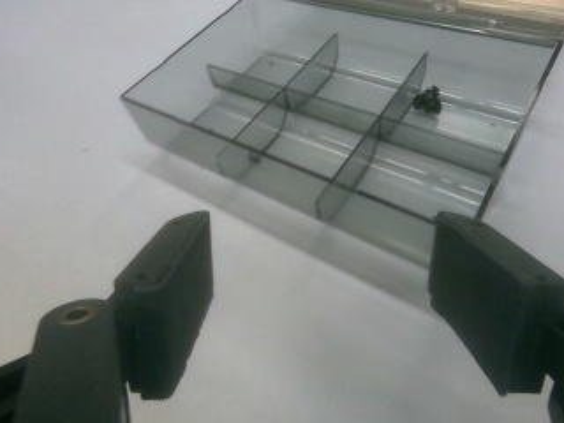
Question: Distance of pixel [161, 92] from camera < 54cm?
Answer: Yes

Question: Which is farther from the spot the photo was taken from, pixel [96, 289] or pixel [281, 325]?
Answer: Pixel [96, 289]

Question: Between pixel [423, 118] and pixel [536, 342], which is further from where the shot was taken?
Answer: Pixel [423, 118]

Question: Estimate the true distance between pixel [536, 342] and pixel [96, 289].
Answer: ~18.5cm

